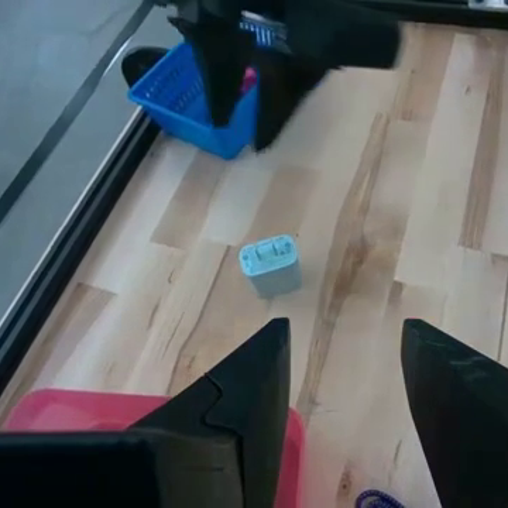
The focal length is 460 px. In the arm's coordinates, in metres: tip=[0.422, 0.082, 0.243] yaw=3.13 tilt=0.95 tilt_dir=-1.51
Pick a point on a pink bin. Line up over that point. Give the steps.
Pink bin: at (52, 409)
Where the gripper would land: (358, 484)
Gap right in the image ~ -0.197 m
Gap up in the image ~ 0.041 m
Image right, in the arm's axes = (cos(yaw), sin(yaw)) = (cos(3.13), sin(3.13)) = (-1.000, 0.012)
Image up, in the arm's axes = (-sin(yaw), cos(yaw)) = (-0.012, -1.000)
Move = gap right * image right + gap up * image up = -0.197 * (-1.000, 0.012) + 0.041 * (-0.012, -1.000) = (0.197, -0.043) m
Target = tip + move = (0.422, 0.082) + (0.197, -0.043) = (0.619, 0.039) m
Distance to move = sqrt(0.197**2 + (-0.043)**2) = 0.202 m
Lined up before the move (within 0.02 m)? 0.202 >= 0.02, so no
